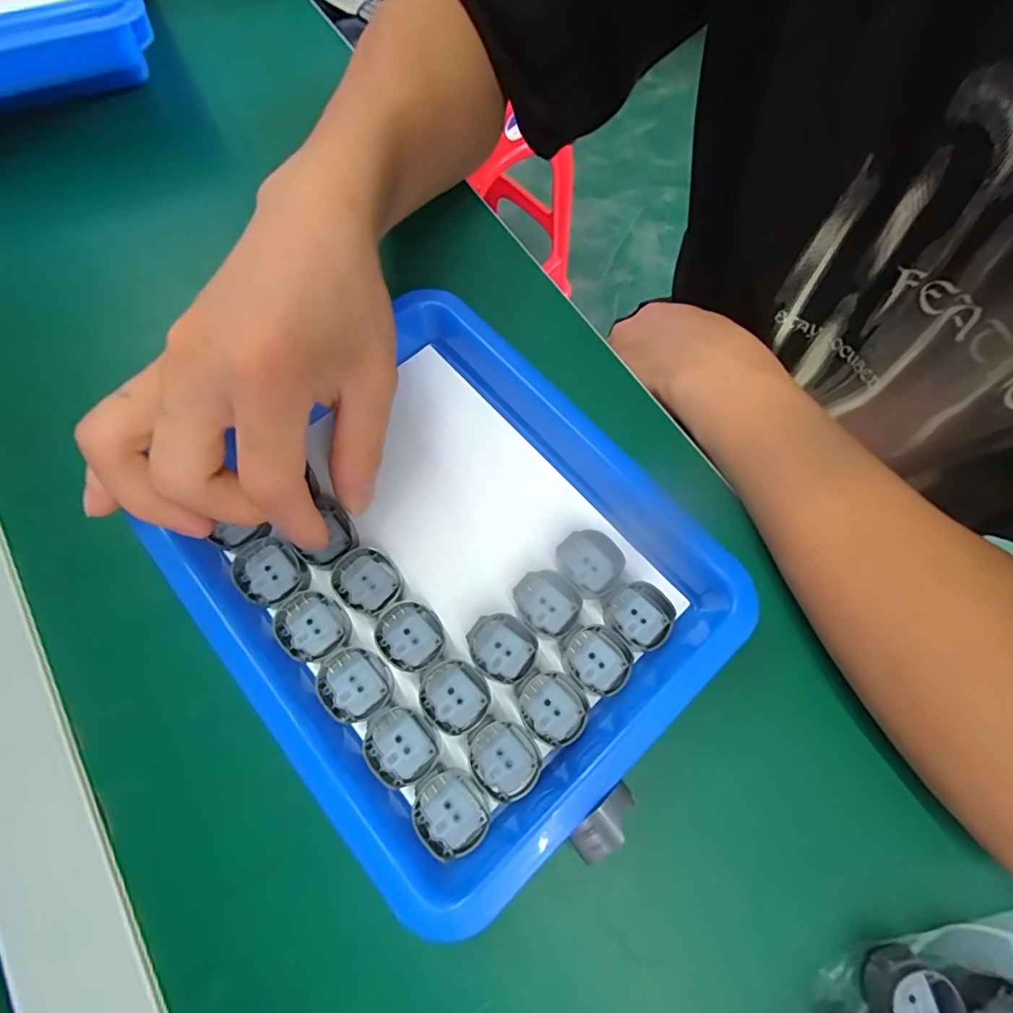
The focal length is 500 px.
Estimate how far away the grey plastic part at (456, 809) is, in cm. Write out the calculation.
Endpoints: (451, 769), (451, 859)
Actual size ≈ 3.3 cm
Size in pixels = 859 − 769 = 90 px
Distance = focal length × actual size / size in pixels = 500 × 3.3 / 90 = 18.3 cm
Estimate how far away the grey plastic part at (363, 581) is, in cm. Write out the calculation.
Endpoints: (345, 555), (388, 605)
Actual size ≈ 2.8 cm
Size in pixels = √((388 − 345)² + (605 − 555)²) = 66 px
Distance = focal length × actual size / size in pixels = 500 × 2.8 / 66 = 21.2 cm
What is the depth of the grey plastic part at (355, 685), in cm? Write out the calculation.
Endpoints: (324, 706), (384, 664)
Actual size ≈ 2.8 cm
Size in pixels = √((384 − 324)² + (706 − 664)²) = 73 px
Distance = focal length × actual size / size in pixels = 500 × 2.8 / 73 = 19.2 cm
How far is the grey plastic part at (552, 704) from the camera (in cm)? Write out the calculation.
Endpoints: (552, 671), (552, 746)
Actual size ≈ 2.9 cm
Size in pixels = 746 − 671 = 75 px
Distance = focal length × actual size / size in pixels = 500 × 2.9 / 75 = 19.3 cm
